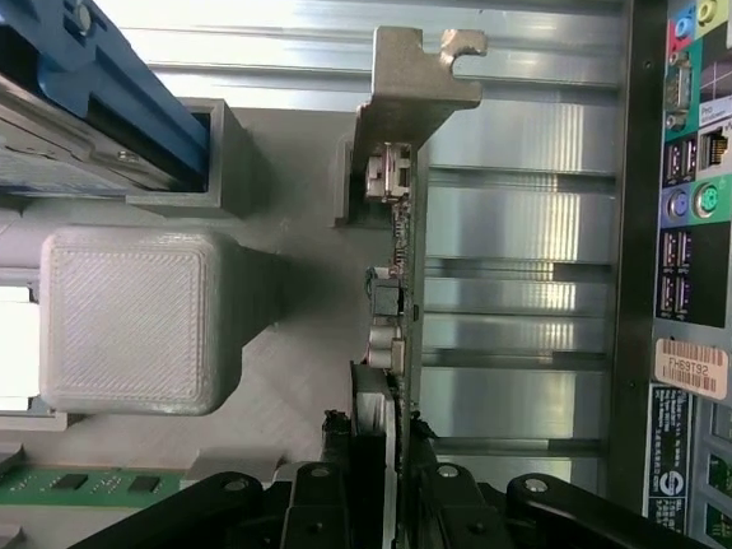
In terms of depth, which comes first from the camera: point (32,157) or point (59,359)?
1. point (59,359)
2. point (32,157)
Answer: 1.
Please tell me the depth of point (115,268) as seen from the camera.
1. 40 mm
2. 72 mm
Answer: 2.
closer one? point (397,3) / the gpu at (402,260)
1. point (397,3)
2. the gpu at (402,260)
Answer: 2.
